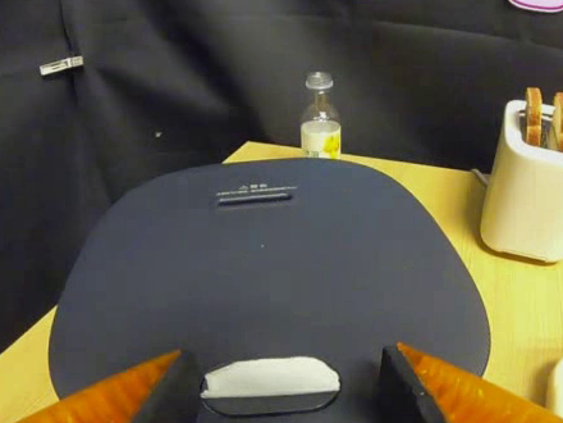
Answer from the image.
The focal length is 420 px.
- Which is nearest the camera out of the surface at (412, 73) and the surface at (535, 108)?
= surface at (535, 108)
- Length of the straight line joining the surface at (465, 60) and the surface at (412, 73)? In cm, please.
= 9.7
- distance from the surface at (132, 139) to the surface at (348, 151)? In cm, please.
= 49.6
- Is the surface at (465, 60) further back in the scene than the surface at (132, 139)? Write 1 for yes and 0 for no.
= 0
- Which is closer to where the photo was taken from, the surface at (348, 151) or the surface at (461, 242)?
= surface at (461, 242)
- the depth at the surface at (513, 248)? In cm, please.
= 45.0
